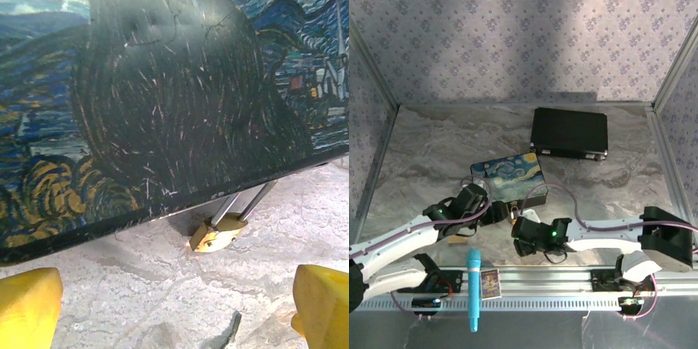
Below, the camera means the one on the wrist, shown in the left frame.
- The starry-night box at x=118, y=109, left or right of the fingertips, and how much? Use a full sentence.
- The left-right offset of the starry-night box at x=118, y=109 with respect to the end effector is 1.4 centimetres left.
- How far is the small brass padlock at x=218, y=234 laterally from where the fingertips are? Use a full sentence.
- The side-to-side move that centers the gripper on the small brass padlock at x=218, y=234 is 2.5 centimetres right.
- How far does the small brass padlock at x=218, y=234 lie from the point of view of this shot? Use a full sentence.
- The small brass padlock at x=218, y=234 appears at a camera distance of 16.5 centimetres.
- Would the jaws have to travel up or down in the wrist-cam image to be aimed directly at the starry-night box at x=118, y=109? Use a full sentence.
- To aim directly at the starry-night box at x=118, y=109, the end effector must shift, in its own camera frame, up.
